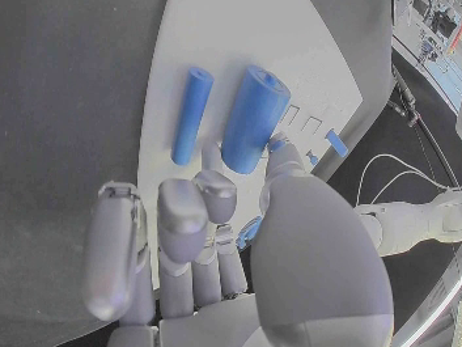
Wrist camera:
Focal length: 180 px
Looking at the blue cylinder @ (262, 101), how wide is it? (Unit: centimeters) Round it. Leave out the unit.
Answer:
3
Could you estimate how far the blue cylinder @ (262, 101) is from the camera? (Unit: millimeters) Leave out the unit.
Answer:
105
